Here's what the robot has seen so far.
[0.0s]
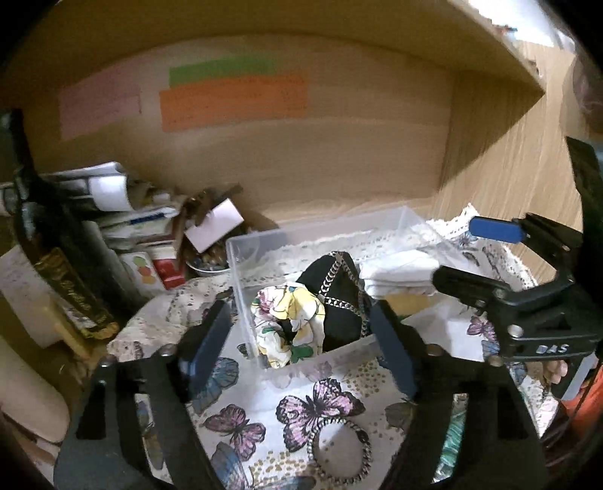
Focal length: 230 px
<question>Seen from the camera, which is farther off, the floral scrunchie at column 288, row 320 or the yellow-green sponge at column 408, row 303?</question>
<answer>yellow-green sponge</answer>
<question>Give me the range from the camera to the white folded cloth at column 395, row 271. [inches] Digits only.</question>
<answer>9.3</answer>
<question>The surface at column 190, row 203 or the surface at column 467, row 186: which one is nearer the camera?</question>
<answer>surface at column 190, row 203</answer>
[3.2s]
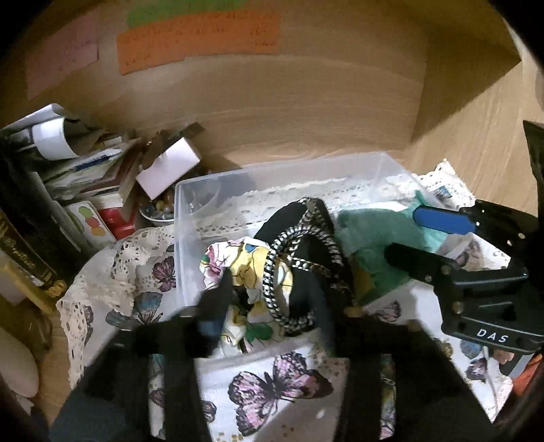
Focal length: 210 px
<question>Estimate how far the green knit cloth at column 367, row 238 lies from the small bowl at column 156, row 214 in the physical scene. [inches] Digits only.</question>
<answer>8.2</answer>
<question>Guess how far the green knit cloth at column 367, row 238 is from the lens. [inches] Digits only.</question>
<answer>5.8</answer>
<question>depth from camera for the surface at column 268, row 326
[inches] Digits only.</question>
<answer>4.7</answer>
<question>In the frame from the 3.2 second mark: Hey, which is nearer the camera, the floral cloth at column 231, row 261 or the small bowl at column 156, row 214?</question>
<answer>floral cloth</answer>
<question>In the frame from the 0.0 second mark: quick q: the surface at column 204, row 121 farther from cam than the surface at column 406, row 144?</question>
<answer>No</answer>
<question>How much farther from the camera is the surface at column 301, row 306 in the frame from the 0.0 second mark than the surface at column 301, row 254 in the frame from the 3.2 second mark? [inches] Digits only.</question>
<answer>1.8</answer>
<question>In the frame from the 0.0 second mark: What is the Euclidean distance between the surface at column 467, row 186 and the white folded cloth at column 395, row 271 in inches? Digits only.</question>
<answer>12.1</answer>
